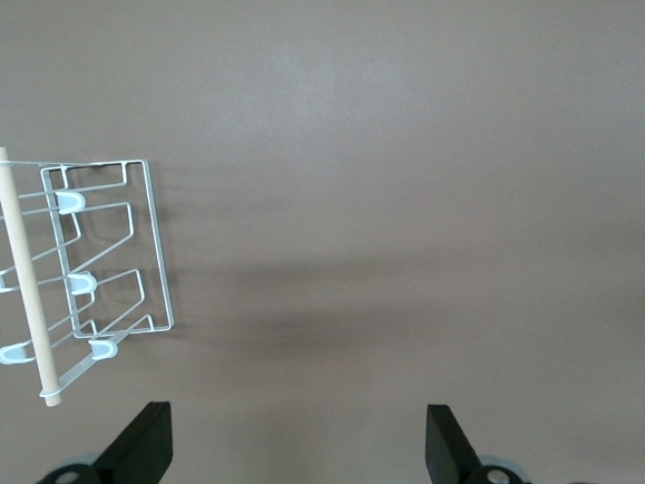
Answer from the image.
Where along the depth axis is pixel column 114, row 320, counting from the camera?
57.5 centimetres
Please report the distance between the lens and pixel column 196, row 403.
61.5 centimetres
Is the distance from the camera to pixel column 348, row 63 greater than the distance to pixel column 37, row 473? (yes/no)
no
So how far away from us is pixel column 227, row 78 in this picture?
52.6 centimetres
Depth of pixel column 93, row 319 from the viewer?
58.7 centimetres
